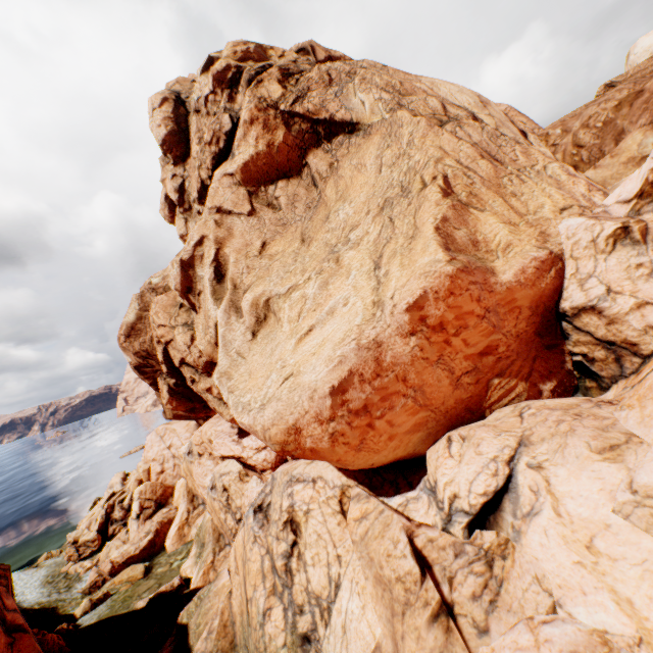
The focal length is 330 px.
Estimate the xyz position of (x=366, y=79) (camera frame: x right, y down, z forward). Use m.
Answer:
(2.11, -12.93, 17.06)

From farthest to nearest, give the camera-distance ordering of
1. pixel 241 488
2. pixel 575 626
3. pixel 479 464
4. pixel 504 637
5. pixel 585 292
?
pixel 241 488
pixel 585 292
pixel 479 464
pixel 504 637
pixel 575 626

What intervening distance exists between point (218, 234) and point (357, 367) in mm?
9257

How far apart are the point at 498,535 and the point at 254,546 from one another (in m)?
8.22

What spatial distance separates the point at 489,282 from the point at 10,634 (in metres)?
23.1

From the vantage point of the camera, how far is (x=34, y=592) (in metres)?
31.5

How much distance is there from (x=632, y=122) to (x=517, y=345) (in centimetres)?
1312

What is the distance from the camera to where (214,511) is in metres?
25.2

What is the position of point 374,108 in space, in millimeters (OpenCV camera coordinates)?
(2387, -10727, 16078)

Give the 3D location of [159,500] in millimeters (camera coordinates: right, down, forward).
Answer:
(-18585, 19381, 36375)

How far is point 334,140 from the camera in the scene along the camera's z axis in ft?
53.7

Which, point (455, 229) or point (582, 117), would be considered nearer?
point (455, 229)

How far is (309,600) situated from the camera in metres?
9.81

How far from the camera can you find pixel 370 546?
9.07 meters

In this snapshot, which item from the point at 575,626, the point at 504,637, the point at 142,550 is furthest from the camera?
the point at 142,550

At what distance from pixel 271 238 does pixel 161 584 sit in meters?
29.7

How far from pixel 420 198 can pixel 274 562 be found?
1306 centimetres

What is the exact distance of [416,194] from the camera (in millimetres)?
11312

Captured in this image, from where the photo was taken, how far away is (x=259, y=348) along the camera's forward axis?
36.7ft

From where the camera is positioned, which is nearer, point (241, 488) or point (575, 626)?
point (575, 626)

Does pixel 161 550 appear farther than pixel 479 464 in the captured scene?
Yes

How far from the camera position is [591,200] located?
12.5 m

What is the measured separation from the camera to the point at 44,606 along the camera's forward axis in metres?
27.8
